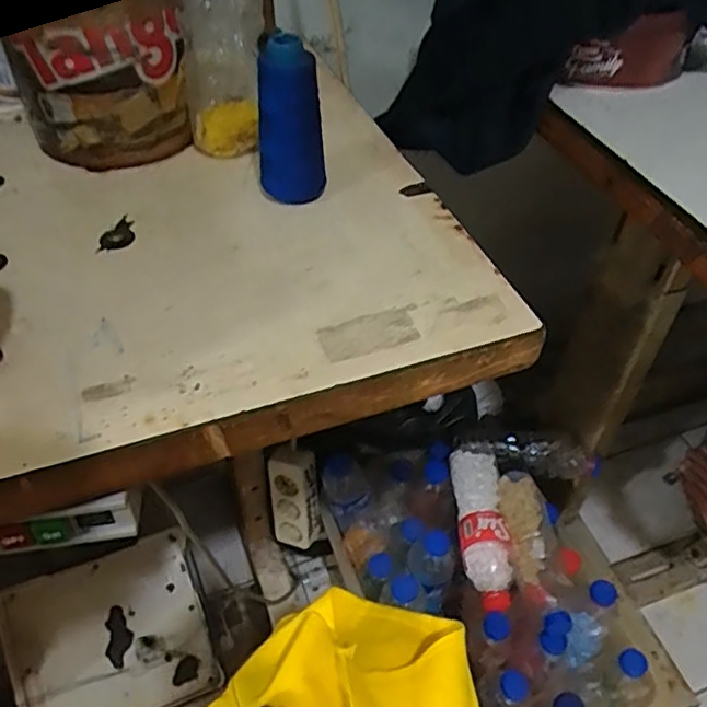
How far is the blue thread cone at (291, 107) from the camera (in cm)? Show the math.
Opposite edges: (284, 31), (294, 205)
Real size ≈ 13.7 cm
Size in the image = √((294 - 284)² + (205 - 31)²) = 174 px
Focal length ≈ 650 px
Distance from the camera = focal length · real size / size in the image = 650 · 13.7 / 174 = 51.2 cm
